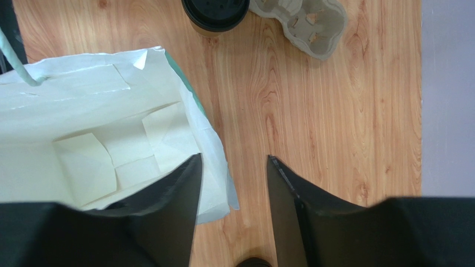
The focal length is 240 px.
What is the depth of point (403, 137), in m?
0.507
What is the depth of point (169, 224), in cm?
7.9
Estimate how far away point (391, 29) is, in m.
0.468
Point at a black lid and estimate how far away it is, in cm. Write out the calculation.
Pixel: (216, 15)
Edge pixels: (188, 15), (244, 15)
Span in the image = 244 - 188 = 56 px
True span ≈ 7.2 cm
Distance = focal length * true span / span in the image = 240 * 7.2 / 56 = 30.9 cm
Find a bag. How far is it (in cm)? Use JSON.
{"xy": [102, 128], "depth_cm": 35.1}
